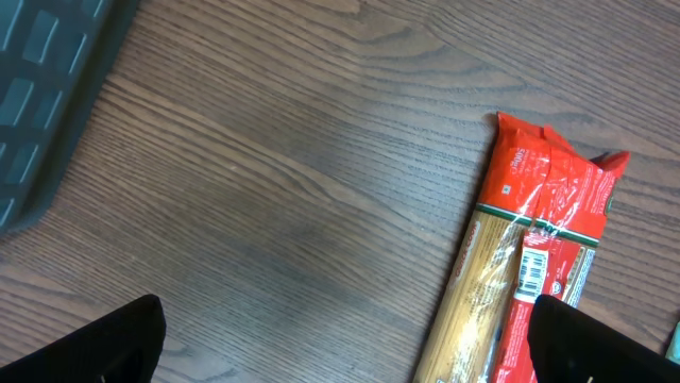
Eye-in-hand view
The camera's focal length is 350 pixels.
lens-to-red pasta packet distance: 214 mm
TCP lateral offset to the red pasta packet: right by 143 mm
